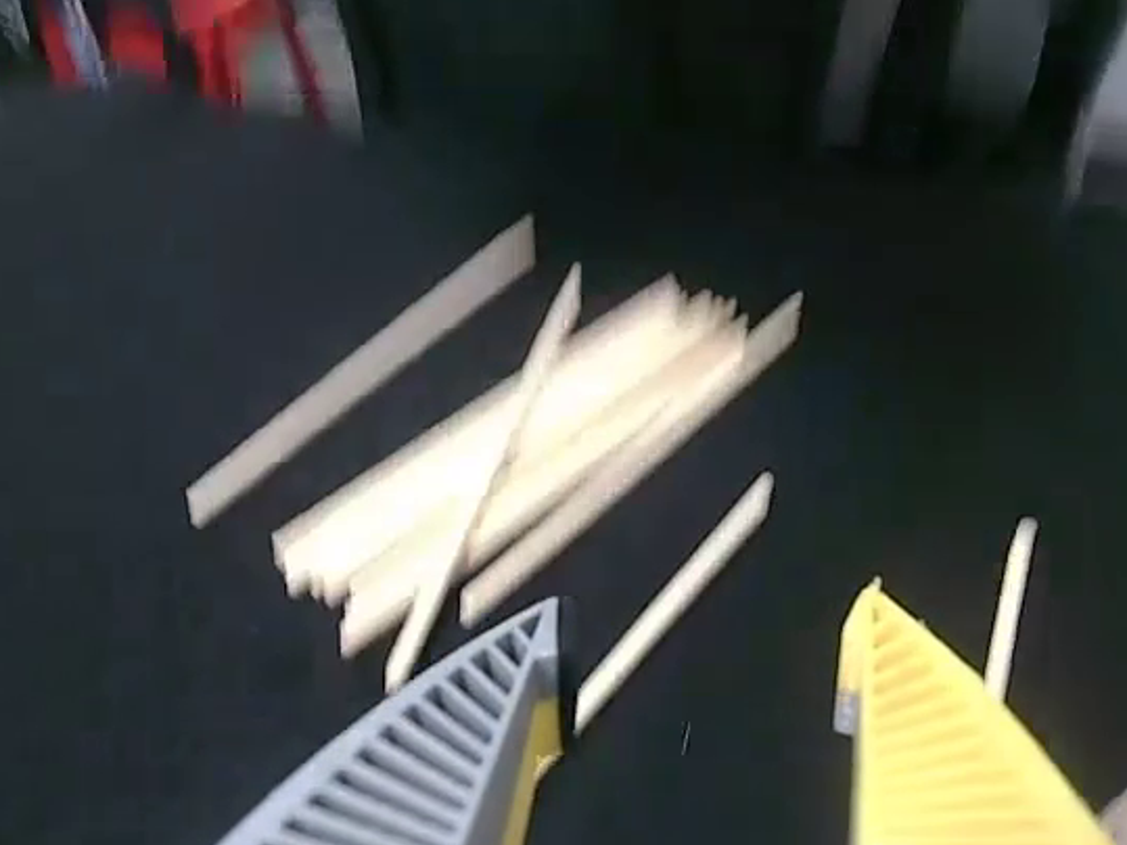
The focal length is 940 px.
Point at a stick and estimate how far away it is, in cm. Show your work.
Location: (507, 258)
Opposite edges: (188, 510), (532, 237)
Size in the image = √((532 - 188)² + (510 - 237)²) = 439 px
Real size ≈ 20.1 cm
Distance from the camera = focal length × real size / size in the image = 940 × 20.1 / 439 = 43.0 cm
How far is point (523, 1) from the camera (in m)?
0.601
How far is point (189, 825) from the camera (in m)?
0.283
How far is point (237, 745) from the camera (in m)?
0.298
